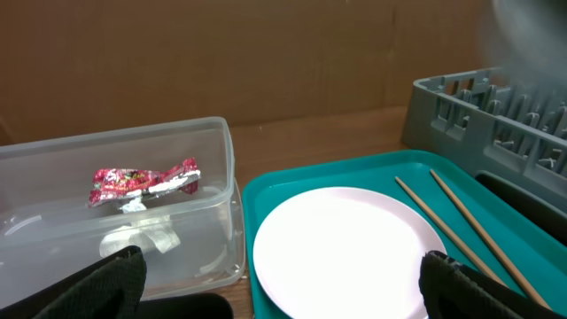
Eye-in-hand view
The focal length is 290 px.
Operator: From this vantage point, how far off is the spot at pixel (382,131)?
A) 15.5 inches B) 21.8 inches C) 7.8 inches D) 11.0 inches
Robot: B)
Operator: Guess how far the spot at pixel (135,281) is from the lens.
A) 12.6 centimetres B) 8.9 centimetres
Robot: B)
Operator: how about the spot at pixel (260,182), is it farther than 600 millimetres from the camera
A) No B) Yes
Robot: A)
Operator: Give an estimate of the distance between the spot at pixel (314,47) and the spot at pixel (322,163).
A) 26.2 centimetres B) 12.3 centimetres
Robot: A)
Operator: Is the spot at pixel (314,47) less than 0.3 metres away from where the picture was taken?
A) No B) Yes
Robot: A)
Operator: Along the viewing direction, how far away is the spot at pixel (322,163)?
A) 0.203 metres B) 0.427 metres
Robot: B)
